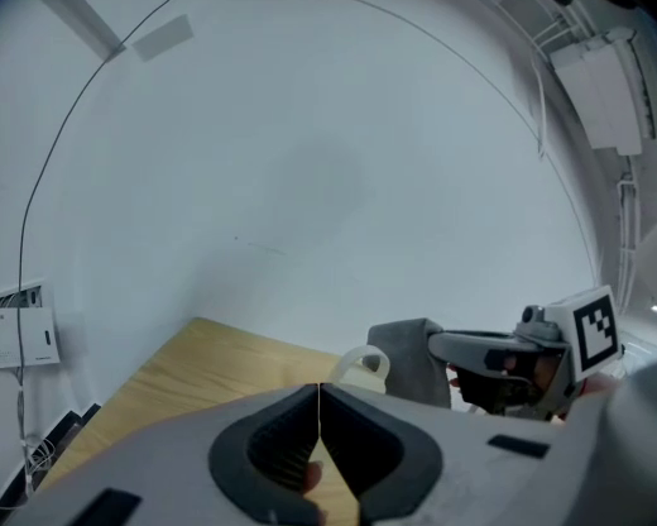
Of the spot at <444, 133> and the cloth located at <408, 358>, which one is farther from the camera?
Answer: Of the cloth located at <408, 358> and the spot at <444, 133>, the more remote from the camera is the spot at <444, 133>.
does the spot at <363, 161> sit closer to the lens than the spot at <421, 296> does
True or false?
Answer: True.
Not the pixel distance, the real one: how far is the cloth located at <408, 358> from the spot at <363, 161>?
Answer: From the cloth located at <408, 358> to the spot at <363, 161> it is 505 mm.
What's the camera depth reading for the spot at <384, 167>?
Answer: The range from the camera to the spot at <384, 167> is 522 mm.
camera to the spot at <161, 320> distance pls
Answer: The z-distance from the camera to the spot at <161, 320> is 424 mm.
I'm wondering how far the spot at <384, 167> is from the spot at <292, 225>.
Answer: Straight-line distance, the spot at <292, 225> to the spot at <384, 167>: 312 mm.
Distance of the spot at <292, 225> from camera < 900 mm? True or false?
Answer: True.
